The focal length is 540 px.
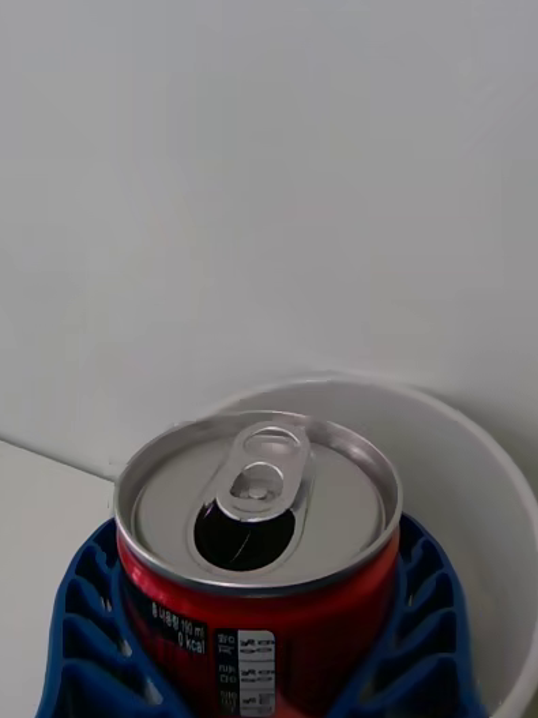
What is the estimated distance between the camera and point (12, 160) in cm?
33.3

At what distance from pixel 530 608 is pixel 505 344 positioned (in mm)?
118

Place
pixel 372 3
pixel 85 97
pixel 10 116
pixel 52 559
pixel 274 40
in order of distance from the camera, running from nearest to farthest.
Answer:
pixel 372 3, pixel 274 40, pixel 85 97, pixel 10 116, pixel 52 559

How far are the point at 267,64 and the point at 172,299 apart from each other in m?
0.167

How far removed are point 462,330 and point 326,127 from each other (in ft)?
0.394

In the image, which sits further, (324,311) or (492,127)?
(324,311)

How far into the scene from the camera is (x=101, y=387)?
18.67 inches

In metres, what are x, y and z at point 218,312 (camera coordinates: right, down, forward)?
(-0.032, -0.030, 0.343)

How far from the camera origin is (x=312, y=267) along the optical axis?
0.944 feet

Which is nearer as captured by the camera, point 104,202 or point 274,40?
point 274,40

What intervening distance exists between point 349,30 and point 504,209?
0.316 ft

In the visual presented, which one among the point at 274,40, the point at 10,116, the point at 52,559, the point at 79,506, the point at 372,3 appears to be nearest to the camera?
the point at 372,3

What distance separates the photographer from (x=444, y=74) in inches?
7.90

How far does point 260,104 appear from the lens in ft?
0.791

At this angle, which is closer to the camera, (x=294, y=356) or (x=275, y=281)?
(x=275, y=281)

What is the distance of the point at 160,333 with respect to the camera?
1.261ft

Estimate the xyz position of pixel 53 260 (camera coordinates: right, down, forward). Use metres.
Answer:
(-0.157, -0.071, 0.383)

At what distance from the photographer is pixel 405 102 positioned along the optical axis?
0.702 feet

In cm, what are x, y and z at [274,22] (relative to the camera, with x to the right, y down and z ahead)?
(0.2, -14.0, 21.5)

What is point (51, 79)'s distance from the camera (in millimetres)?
282

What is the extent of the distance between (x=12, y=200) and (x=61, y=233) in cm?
4.1

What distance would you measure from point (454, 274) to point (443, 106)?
3.05 inches

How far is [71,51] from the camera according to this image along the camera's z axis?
265 mm
